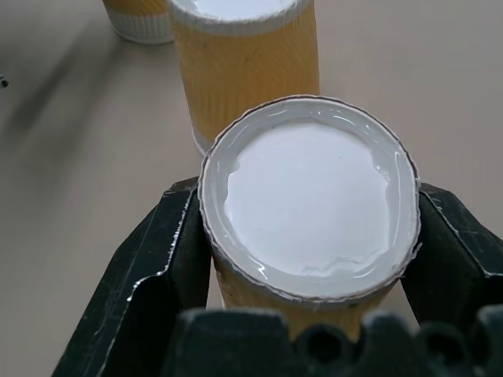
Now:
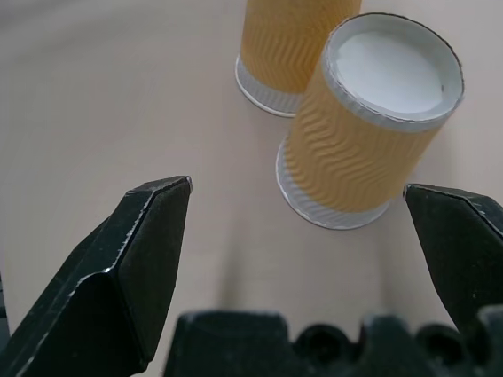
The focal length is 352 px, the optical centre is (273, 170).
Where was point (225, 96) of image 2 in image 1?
[180, 153]
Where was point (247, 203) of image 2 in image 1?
hidden
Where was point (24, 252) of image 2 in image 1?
out of view
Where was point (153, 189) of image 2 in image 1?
on the gripper
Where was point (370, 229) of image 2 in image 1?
hidden
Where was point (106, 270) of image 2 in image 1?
on the gripper
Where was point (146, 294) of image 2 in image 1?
on the gripper
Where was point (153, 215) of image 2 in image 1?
on the gripper
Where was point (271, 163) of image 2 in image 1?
hidden
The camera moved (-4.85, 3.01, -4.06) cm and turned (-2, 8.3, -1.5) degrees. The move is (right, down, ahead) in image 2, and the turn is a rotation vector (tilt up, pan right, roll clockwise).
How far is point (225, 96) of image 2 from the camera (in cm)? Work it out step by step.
Same point in image 1: (180, 153)
Lens distortion: small
With the camera's turn undone = (180, 153) rotated by (2, -8.3, 1.5) degrees = (123, 136)
Disparity in x = 123 - 225 = -102 px
Pixels from centre = 123 - 273 = -150 px
Depth = (focal length · move right - pixels from centre · move ahead) / disparity = (352 · (-4.85) - (-150) · (-4.06)) / (-102) = (-1707.2 - 609) / (-102) = -2316.2 / (-102) = 22.7 cm
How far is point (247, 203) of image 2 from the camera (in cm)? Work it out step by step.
Same point in image 1: hidden, so can't triangulate
Depth by eye ≈ 19.3 cm
